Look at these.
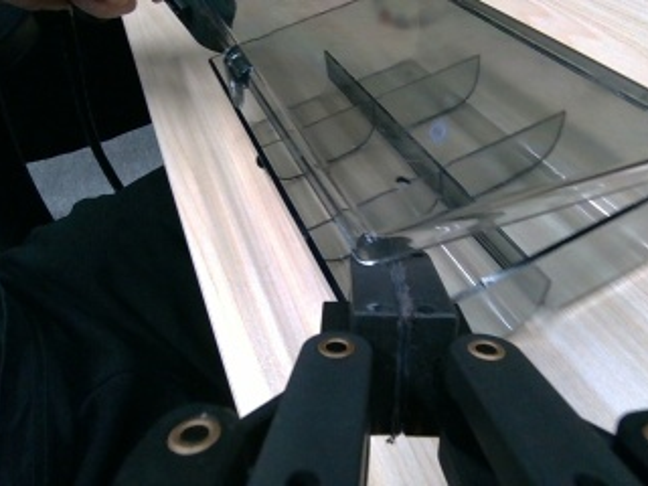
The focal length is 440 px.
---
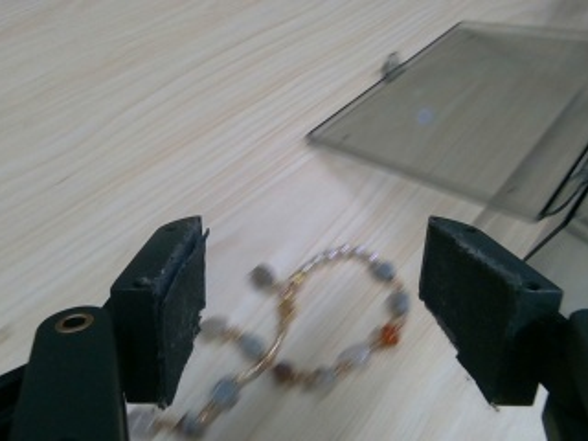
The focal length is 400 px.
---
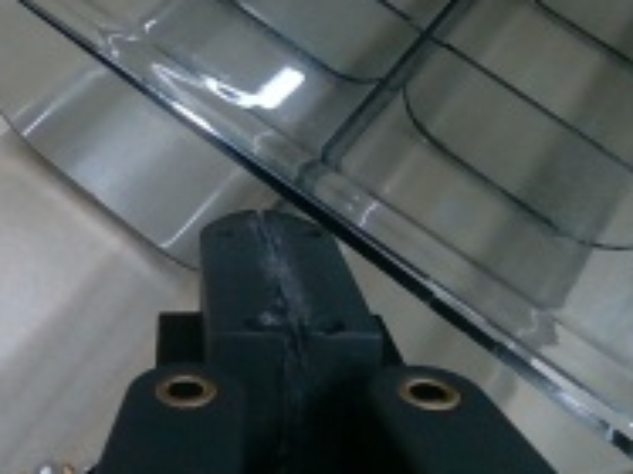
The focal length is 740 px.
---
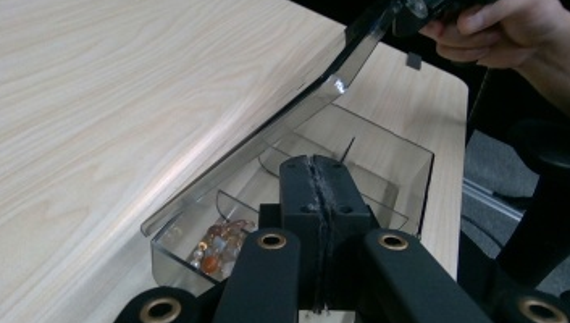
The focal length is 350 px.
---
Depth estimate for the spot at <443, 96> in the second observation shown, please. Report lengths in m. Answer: About 0.264 m.
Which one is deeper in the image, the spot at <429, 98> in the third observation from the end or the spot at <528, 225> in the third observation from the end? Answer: I think the spot at <429, 98> in the third observation from the end.
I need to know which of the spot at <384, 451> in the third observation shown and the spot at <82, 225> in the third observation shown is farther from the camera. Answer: The spot at <82, 225> in the third observation shown, it's more distant.
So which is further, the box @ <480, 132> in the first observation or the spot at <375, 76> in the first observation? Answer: The spot at <375, 76> in the first observation is the farther one.
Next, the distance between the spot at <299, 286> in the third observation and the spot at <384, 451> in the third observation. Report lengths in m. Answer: About 0.023 m, straight-line.
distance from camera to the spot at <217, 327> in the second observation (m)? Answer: 0.165 m from the camera.
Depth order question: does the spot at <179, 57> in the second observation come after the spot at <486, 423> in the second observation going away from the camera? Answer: yes
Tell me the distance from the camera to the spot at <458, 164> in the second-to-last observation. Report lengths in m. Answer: It's about 0.165 m away.
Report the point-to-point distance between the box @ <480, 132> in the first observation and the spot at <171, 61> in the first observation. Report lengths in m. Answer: Estimated: 0.236 m.
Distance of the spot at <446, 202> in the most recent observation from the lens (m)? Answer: 0.312 m from the camera.
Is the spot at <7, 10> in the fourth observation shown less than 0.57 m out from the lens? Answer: yes
